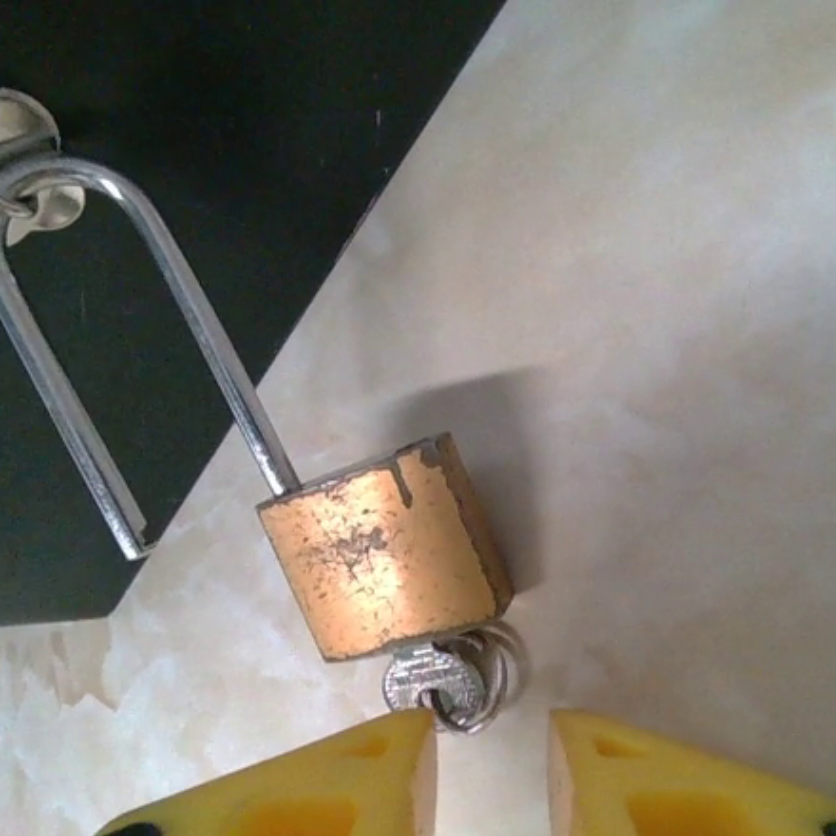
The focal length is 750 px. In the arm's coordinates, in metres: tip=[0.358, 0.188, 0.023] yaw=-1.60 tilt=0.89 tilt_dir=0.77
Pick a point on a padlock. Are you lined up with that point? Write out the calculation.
Padlock: pixel (384, 551)
Spot straight below the gripper: (551, 729)
Gap right in the picture ≈ -0.015 m
Gap up in the picture ≈ 0.025 m
Picture right, in the arm's axes = (cos(yaw), sin(yaw)) = (cos(-1.60), sin(-1.60)) = (-0.029, -1.000)
Picture up, in the arm's axes = (-sin(yaw), cos(yaw)) = (1.000, -0.029)
Move = gap right × picture right + gap up × picture up = -0.015 × (-0.029, -1.000) + 0.025 × (1.000, -0.029) = (0.025, 0.014) m
New position = tip + move = (0.358, 0.188) + (0.025, 0.014) = (0.383, 0.202) m
Distance to move = √(0.025² + 0.014²) = 0.029 m
Lined up (within 0.02 m)? 0.029 ≥ 0.02, so no
